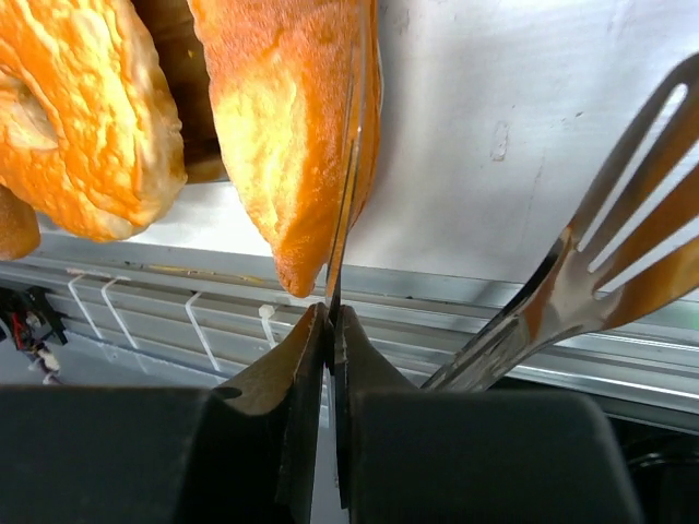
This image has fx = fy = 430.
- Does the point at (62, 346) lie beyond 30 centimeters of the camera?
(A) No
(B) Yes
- (B)
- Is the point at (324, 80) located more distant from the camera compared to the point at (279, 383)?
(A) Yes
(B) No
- (A)
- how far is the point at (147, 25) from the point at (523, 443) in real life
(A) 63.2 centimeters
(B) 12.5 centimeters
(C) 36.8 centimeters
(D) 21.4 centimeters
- (D)
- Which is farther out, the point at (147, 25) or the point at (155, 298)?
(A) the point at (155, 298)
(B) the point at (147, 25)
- (A)
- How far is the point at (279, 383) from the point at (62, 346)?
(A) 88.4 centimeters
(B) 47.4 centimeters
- (B)
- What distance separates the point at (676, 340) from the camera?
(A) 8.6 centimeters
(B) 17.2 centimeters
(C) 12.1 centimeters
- (B)
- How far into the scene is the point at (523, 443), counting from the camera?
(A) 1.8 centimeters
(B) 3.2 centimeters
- (B)
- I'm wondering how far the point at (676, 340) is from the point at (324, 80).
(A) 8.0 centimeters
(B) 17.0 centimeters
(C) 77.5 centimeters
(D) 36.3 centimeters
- (B)
